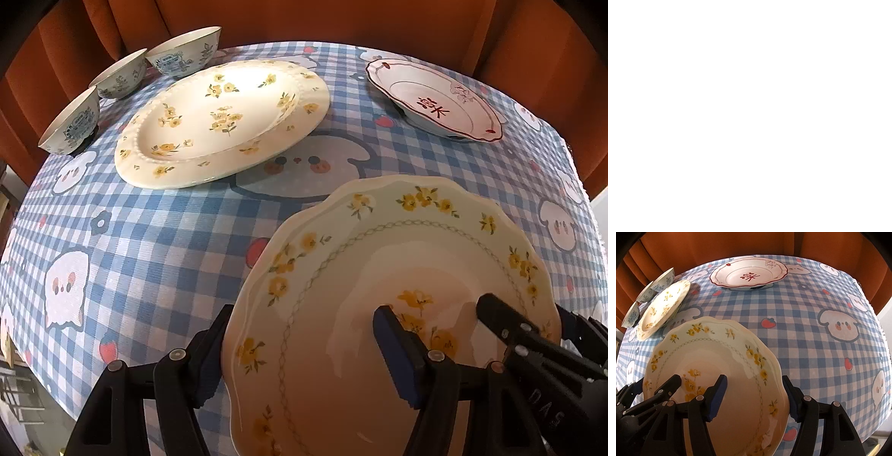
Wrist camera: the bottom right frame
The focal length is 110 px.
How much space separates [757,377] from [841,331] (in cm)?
17.7

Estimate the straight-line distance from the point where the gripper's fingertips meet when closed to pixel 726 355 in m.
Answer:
0.04

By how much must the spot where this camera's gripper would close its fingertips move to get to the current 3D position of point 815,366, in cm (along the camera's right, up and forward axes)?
(8.7, 1.4, 0.0)

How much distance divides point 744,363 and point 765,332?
60 mm

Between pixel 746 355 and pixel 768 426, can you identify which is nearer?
pixel 768 426

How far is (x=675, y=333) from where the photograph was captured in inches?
5.08

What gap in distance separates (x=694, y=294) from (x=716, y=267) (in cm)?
17.1

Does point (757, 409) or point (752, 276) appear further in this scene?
point (752, 276)

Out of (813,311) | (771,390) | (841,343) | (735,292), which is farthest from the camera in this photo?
(735,292)

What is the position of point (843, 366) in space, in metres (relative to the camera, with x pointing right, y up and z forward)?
(0.146, -0.026, 0.124)

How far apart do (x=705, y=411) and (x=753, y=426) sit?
0.06m

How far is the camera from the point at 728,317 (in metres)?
0.17

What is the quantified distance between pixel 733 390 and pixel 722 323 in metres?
0.08

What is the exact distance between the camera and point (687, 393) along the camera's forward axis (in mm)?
117

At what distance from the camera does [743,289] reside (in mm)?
198

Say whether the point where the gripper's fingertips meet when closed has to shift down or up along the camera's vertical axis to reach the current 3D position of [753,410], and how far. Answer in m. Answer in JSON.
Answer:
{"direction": "down", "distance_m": 0.028}

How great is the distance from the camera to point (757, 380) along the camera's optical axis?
109 mm

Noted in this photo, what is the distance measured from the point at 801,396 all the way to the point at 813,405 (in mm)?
14

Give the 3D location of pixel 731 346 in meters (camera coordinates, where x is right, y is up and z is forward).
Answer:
(-0.026, 0.004, 0.127)

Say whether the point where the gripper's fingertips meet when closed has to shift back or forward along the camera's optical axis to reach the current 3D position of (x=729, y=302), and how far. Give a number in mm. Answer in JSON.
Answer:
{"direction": "forward", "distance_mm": 58}

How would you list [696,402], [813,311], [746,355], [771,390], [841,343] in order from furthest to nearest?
[813,311] → [841,343] → [746,355] → [771,390] → [696,402]

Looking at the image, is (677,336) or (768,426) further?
(677,336)

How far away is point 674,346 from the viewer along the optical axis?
0.13 metres

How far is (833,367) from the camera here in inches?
4.95

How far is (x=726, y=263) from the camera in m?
0.21

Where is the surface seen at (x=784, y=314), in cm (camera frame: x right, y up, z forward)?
(5.3, 6.1, 16.7)

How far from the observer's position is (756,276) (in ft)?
0.69
